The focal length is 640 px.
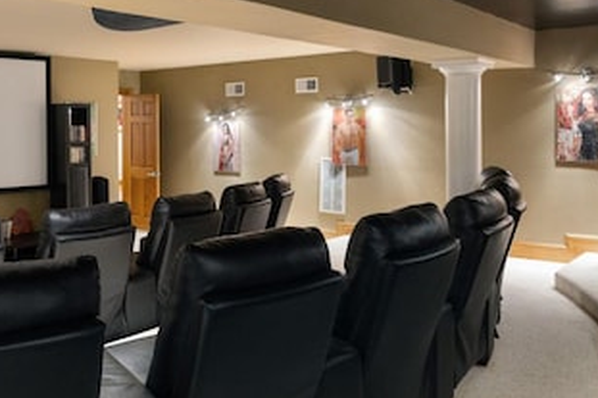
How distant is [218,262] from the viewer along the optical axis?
73.8 inches

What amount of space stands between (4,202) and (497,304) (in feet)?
20.1

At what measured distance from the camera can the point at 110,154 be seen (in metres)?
9.03

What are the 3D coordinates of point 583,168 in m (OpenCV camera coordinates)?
(2.94, -0.34, 7.00)

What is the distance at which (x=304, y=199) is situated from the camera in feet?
29.6

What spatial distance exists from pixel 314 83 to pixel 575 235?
3.72 m

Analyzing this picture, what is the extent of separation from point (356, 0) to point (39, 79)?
18.2 feet

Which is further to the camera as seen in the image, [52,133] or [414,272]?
[52,133]

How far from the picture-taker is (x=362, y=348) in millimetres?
2572

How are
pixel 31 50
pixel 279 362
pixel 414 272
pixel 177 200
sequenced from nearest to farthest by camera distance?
1. pixel 279 362
2. pixel 414 272
3. pixel 177 200
4. pixel 31 50

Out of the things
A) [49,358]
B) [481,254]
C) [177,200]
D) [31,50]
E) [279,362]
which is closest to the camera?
[49,358]

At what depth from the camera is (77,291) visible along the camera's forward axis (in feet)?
5.32

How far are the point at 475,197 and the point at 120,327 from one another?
2472 millimetres

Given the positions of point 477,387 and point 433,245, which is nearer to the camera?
point 433,245

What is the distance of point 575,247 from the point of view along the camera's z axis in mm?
7057

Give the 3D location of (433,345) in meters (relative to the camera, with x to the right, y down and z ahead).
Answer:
(0.62, 0.68, 3.15)

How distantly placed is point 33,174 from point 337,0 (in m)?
5.74

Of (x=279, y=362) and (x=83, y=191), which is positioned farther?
(x=83, y=191)

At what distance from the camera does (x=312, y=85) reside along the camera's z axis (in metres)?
8.77

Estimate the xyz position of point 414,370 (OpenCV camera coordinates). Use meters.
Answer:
(0.49, 0.74, 2.92)

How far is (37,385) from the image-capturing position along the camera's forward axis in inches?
61.3

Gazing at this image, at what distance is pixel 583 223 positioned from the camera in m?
7.04

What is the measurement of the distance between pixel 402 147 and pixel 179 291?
21.6 ft
